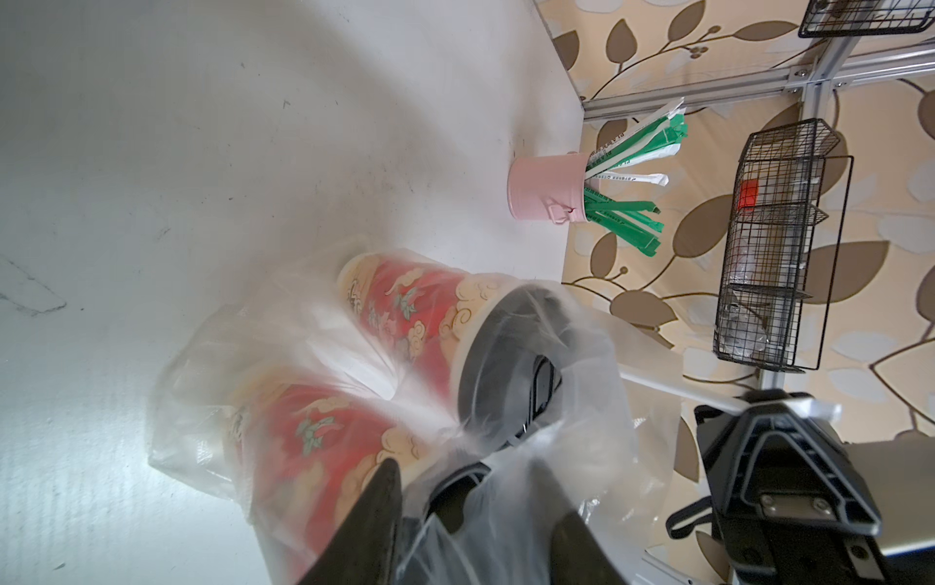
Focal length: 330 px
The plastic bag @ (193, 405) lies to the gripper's left.
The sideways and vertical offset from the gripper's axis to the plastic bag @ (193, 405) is 16 centimetres to the left and 6 centimetres down.
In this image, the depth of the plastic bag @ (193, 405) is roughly 19 centimetres.
